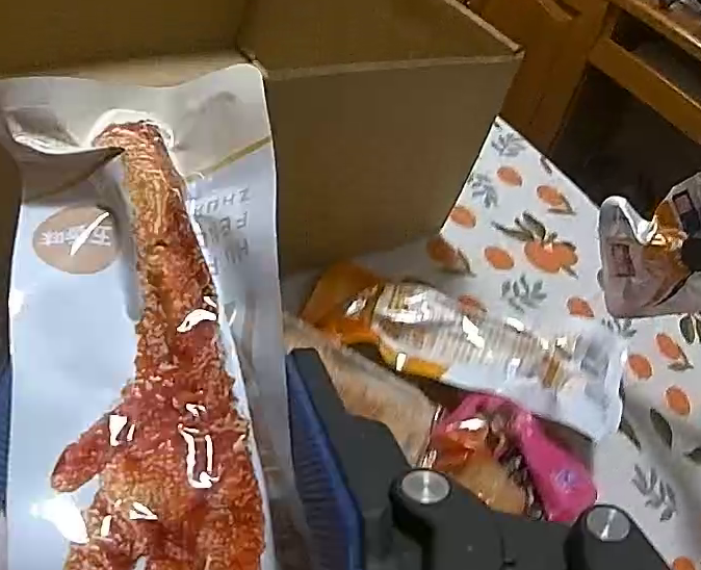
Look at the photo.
The nearer to the camera, of pixel <271, 201> and pixel <202, 340>, is pixel <202, 340>.
The nearer to the camera, of pixel <487, 535> and pixel <379, 328>, is pixel <487, 535>.
The nearer to the camera, of pixel <207, 391> and pixel <581, 470>, is pixel <207, 391>.
The distance from pixel <379, 328> to pixel <202, 340> is 19.0 centimeters.
The distance between the lens and pixel <381, 530> is 7.9 centimeters.
